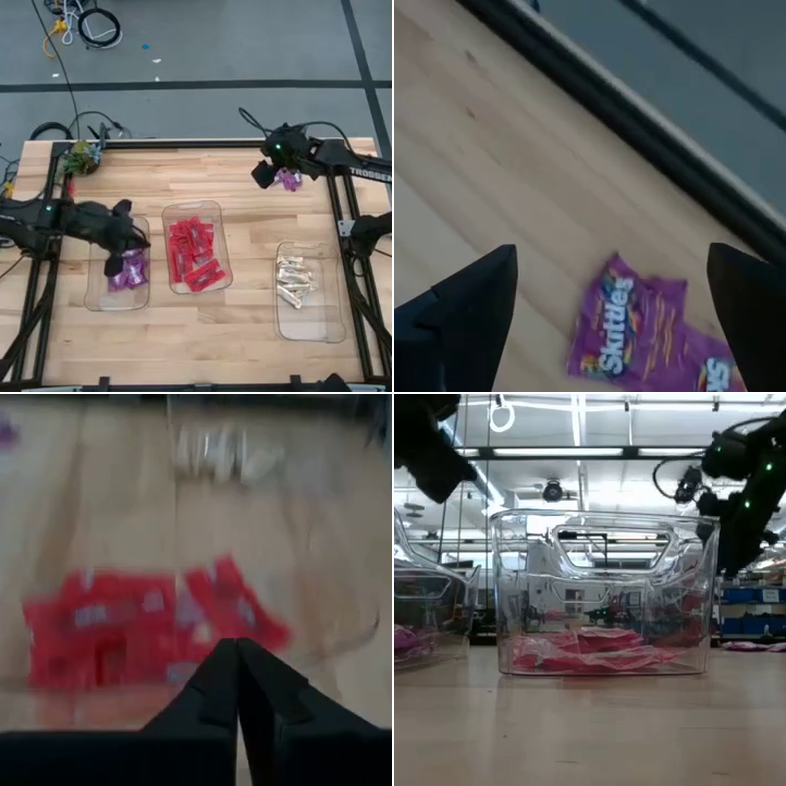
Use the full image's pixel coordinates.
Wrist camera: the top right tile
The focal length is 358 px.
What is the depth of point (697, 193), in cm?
25.7
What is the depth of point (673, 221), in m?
0.253
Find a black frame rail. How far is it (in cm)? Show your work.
Pixel: (656, 137)
Endpoints: (635, 148), (655, 123)
Size in the image = sqrt((655 - 635)^2 + (148 - 123)^2) = 32 px
Actual size ≈ 2.3 cm
Depth = focal length * actual size / size in the image = 358 * 2.3 / 32 = 25.7 cm
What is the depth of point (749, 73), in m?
1.314
